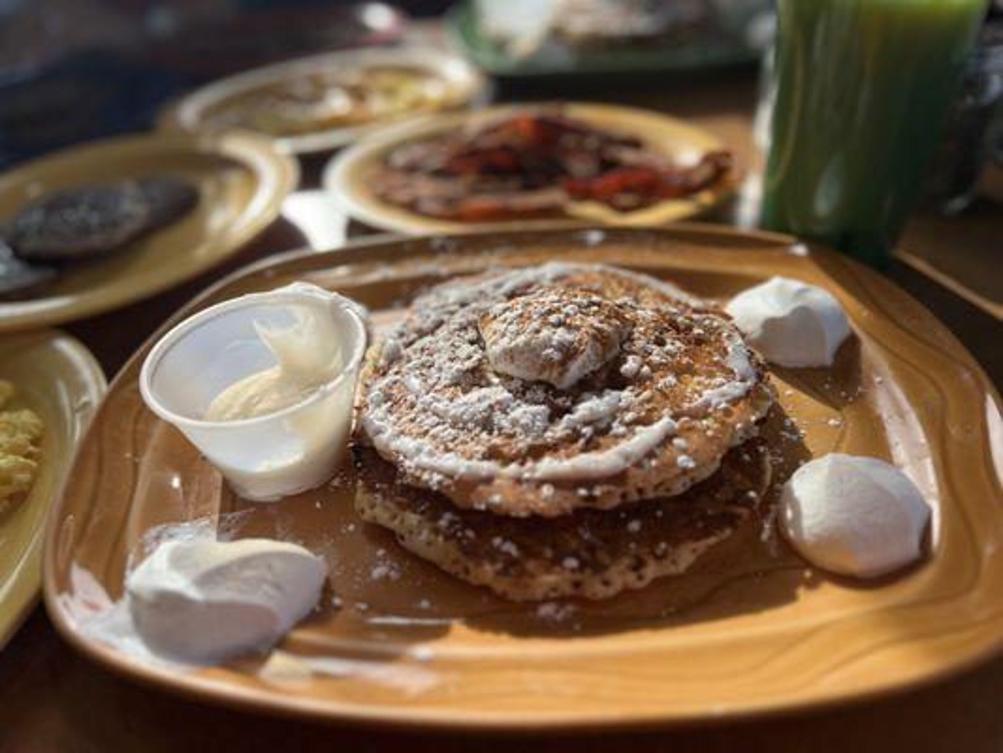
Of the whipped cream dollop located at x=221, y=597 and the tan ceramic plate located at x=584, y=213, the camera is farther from the tan ceramic plate.
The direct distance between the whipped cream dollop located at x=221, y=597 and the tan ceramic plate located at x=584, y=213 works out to 0.26 m.
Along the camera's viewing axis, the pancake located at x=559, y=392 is 0.39 m out.
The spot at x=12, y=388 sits 0.45 m from the camera.
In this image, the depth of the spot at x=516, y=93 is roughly 0.69 m.
